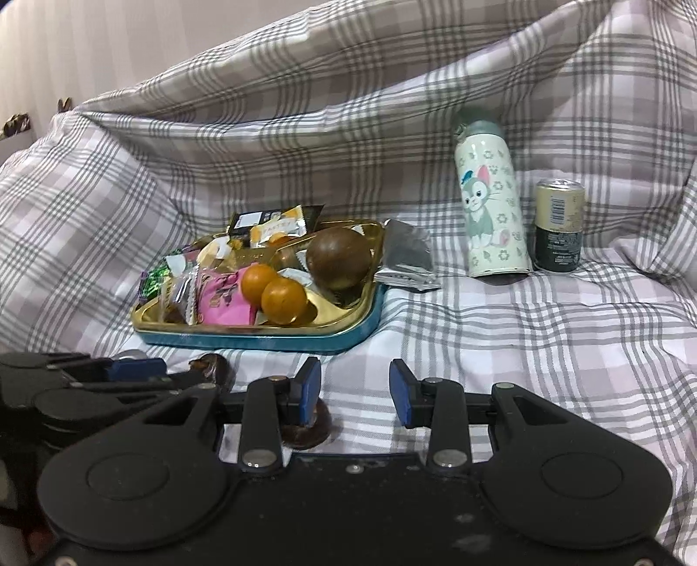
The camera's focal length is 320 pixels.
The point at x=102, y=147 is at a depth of 38.2 cm.
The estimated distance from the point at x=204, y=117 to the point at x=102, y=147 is 19.9 cm.
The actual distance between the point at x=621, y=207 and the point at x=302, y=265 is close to 37.3 cm.
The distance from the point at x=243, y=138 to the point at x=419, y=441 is 37.1 cm.
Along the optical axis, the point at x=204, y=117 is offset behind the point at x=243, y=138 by 5.5 cm.
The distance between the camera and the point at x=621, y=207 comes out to 26.5 cm.
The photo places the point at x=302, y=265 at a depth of 35.6 cm.
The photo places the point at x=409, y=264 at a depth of 32.1 cm.
